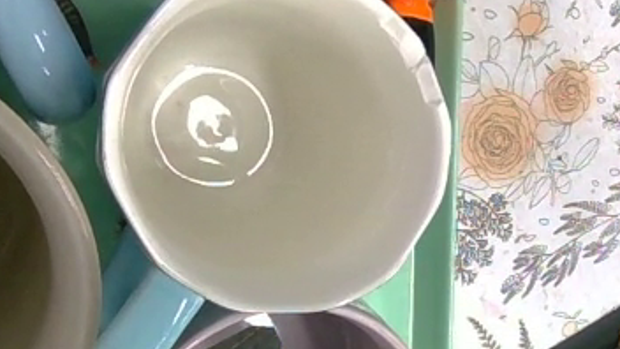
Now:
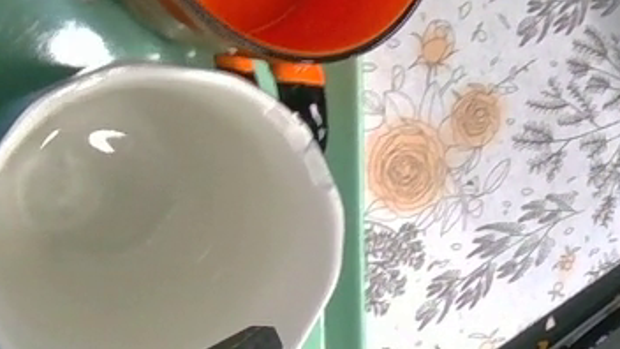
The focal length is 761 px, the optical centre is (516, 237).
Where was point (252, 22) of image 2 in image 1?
out of view
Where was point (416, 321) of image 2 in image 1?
[502, 294]
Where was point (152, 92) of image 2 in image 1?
out of view
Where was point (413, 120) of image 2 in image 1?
[506, 92]
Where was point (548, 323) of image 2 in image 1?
out of view
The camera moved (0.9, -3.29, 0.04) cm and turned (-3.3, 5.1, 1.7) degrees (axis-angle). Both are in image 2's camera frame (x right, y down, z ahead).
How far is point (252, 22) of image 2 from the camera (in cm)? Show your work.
Match in image 1: out of view, so can't triangulate
Depth: about 27.2 cm
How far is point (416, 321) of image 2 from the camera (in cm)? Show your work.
Match in image 1: (502, 294)
Lens distortion: small
Corrected for the turn = (502, 294) rotated by (3.3, -5.1, -1.7) degrees = (435, 252)
Shift in y = 252 - 321 = -69 px
Pixels from centre = 252 - 237 = 15 px
Depth = (focal length * move down - pixels from centre * move ahead) / shift = (761 * (-3.29) - 15 * 0.04) / (-69) = (-2503.69 - 0.6) / (-69) = -2504.29 / (-69) = 36.3 cm
